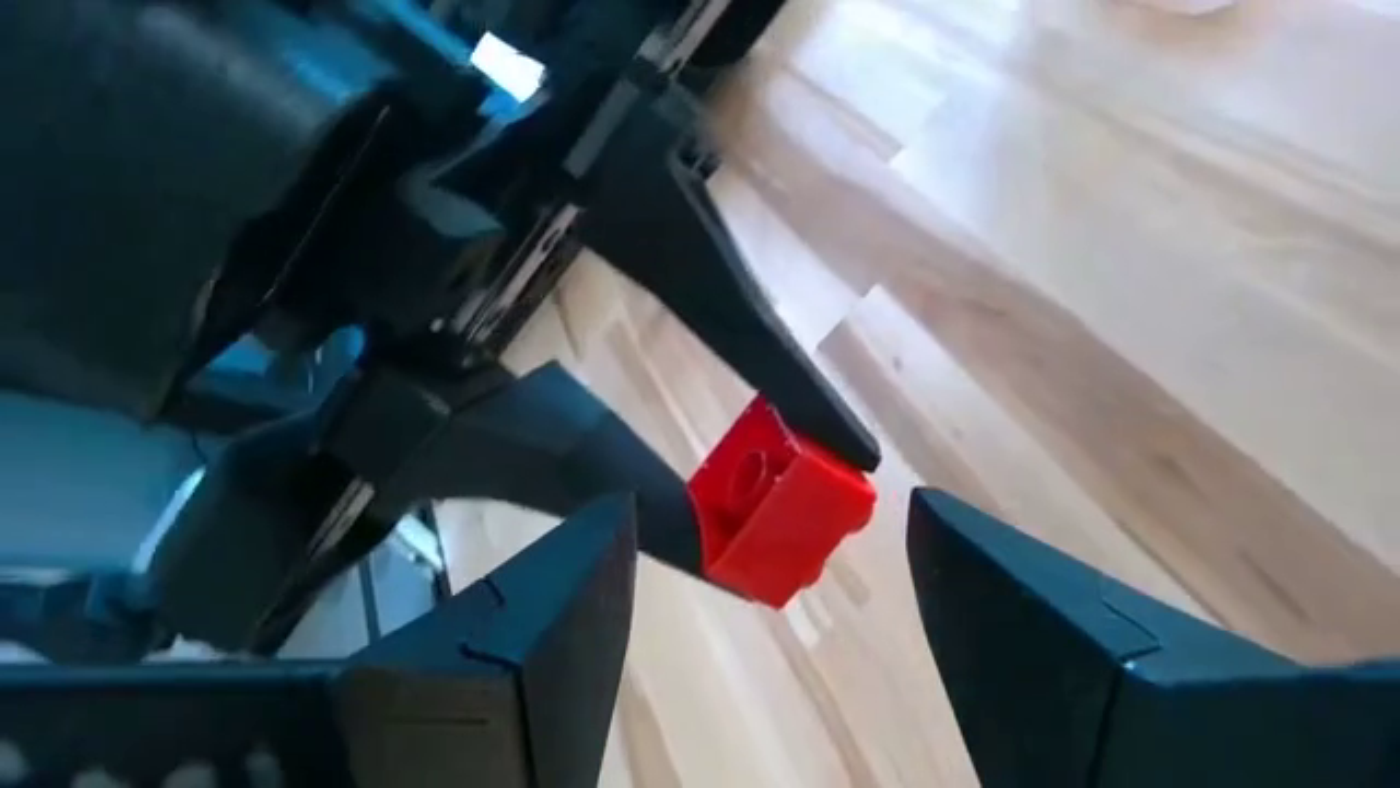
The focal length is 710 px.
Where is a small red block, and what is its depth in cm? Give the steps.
Location: (779, 500)
Opposite edges: (716, 580), (820, 447)
Size in pixels = √((820 − 716)² + (580 − 447)²) = 169 px
Physical size ≈ 3.4 cm
Distance from the camera = focal length × physical size ÷ size in pixels = 710 × 3.4 ÷ 169 = 14.3 cm
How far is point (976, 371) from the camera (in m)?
0.298
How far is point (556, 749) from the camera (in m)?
0.069
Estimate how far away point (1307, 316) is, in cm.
22.9
